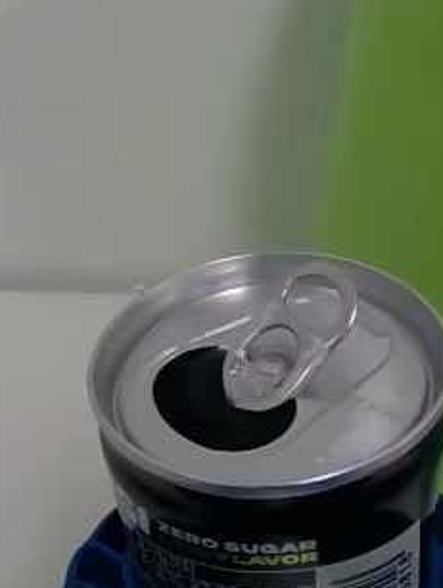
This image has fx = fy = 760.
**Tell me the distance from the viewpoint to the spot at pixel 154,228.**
approx. 0.377m

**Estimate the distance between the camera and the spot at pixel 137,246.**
approx. 0.381m

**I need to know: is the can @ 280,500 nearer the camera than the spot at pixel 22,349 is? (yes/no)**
yes

